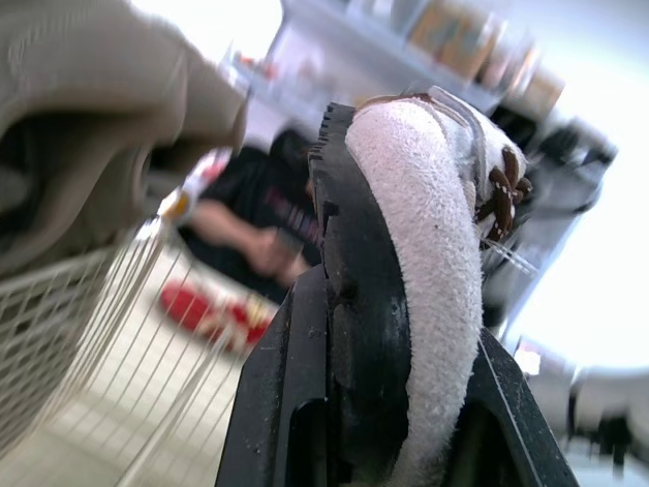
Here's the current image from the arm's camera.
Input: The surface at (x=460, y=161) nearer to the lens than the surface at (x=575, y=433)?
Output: yes
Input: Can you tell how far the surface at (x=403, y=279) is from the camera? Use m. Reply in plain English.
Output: From the lens, the surface at (x=403, y=279) is about 0.060 m away.
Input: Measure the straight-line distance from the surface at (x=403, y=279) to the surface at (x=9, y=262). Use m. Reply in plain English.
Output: Measured in 3D, the distance from the surface at (x=403, y=279) to the surface at (x=9, y=262) is 0.149 m.
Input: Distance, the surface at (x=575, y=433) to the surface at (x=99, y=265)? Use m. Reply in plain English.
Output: The straight-line distance between the surface at (x=575, y=433) and the surface at (x=99, y=265) is 0.385 m.
